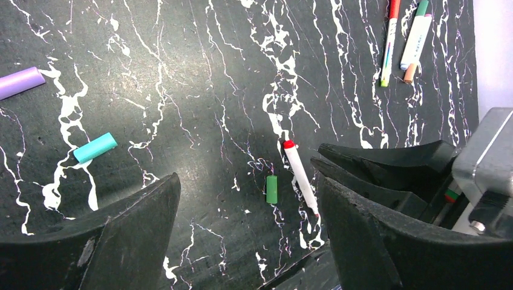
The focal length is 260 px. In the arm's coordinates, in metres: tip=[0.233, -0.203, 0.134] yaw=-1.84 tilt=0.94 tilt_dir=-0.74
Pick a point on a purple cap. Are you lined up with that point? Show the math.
Purple cap: at (27, 78)
Going straight down, the gripper lands at: (184, 159)
Error right in the picture ≈ -0.114 m
Error up in the picture ≈ 0.065 m
Picture right, in the arm's axes = (cos(yaw), sin(yaw)) = (cos(-1.84), sin(-1.84)) = (-0.266, -0.964)
Picture up, in the arm's axes = (-sin(yaw), cos(yaw)) = (0.964, -0.266)
Move = error right × picture right + error up × picture up = -0.114 × (-0.266, -0.964) + 0.065 × (0.964, -0.266) = (0.093, 0.093) m
New position = tip + move = (0.233, -0.203) + (0.093, 0.093) = (0.326, -0.110) m
Distance to move = √(0.093² + 0.093²) = 0.132 m
Lined up (within 0.02 m)? 0.132 ≥ 0.02, so no
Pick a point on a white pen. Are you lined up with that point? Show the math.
White pen: at (289, 146)
Going straight down, the gripper lands at: (184, 159)
Error right in the picture ≈ 0.119 m
Error up in the picture ≈ 0.010 m
Picture right, in the arm's axes = (cos(yaw), sin(yaw)) = (cos(-1.84), sin(-1.84)) = (-0.266, -0.964)
Picture up, in the arm's axes = (-sin(yaw), cos(yaw)) = (0.964, -0.266)
Move = error right × picture right + error up × picture up = 0.119 × (-0.266, -0.964) + 0.010 × (0.964, -0.266) = (-0.022, -0.117) m
New position = tip + move = (0.233, -0.203) + (-0.022, -0.117) = (0.211, -0.320) m
Distance to move = √((-0.022)² + (-0.117)²) = 0.119 m
Lined up (within 0.02 m)? 0.119 ≥ 0.02, so no
